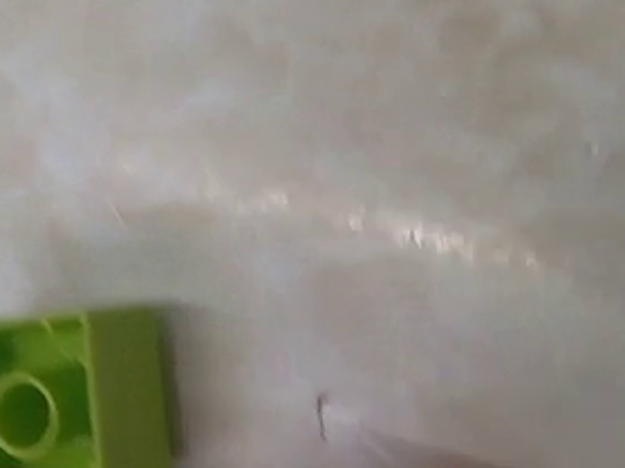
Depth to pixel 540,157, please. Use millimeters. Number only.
134
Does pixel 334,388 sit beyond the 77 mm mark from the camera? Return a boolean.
True
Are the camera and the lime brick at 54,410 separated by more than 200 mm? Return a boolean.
False
